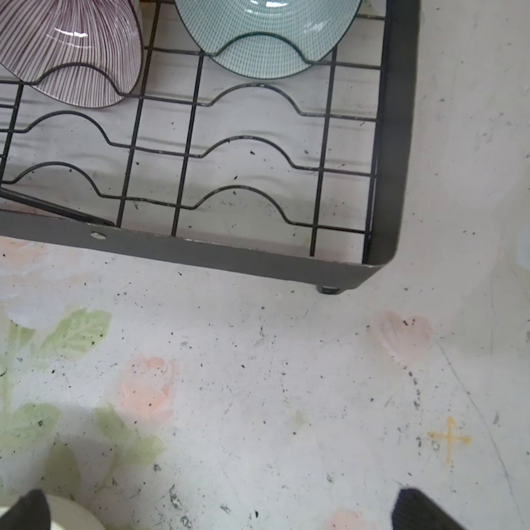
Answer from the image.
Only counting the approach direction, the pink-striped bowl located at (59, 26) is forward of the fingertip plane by 9.4 inches.
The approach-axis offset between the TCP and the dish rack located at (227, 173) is 8.0 inches.
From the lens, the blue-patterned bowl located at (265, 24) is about 9.4 inches away.
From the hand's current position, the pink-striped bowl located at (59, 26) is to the left.
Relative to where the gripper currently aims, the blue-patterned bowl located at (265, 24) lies 1.3 inches right and 5.6 inches up.
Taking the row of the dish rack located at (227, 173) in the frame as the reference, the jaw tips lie below it.
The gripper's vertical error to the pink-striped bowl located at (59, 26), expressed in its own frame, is 5.6 inches up.
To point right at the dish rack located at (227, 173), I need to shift 0.3 inches right and 2.2 inches up.
